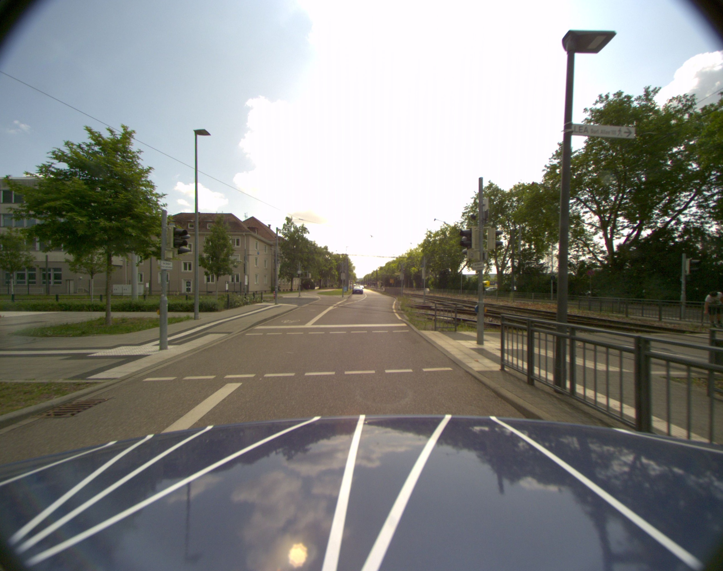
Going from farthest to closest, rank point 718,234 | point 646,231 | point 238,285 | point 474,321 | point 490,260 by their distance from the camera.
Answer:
point 490,260
point 238,285
point 646,231
point 718,234
point 474,321

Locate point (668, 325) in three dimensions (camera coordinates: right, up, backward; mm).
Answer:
(10906, -1314, -9051)

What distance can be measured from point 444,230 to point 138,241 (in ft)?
206

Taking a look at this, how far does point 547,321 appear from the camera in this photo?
10.3 m

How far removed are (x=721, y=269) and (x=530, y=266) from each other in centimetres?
1710

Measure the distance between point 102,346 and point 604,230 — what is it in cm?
4115

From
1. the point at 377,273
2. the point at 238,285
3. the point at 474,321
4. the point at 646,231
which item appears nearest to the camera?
the point at 474,321

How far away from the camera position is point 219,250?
59.1 ft

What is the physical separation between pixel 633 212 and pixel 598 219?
638 cm

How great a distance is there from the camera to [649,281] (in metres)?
21.9

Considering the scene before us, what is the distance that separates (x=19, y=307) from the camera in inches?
567

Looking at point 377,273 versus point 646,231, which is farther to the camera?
point 377,273

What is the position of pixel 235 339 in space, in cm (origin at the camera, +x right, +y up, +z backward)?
(-414, -166, -821)

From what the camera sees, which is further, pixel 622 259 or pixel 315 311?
pixel 622 259

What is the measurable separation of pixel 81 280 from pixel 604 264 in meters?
72.1

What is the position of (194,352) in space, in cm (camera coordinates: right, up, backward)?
(-445, -169, -670)

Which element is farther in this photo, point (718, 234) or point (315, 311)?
point (718, 234)

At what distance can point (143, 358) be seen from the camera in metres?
6.08

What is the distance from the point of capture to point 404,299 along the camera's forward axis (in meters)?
20.1

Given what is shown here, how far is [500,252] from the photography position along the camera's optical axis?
172ft

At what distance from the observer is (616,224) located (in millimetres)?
28594

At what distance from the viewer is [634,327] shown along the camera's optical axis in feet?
27.9

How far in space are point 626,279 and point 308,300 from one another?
30405mm
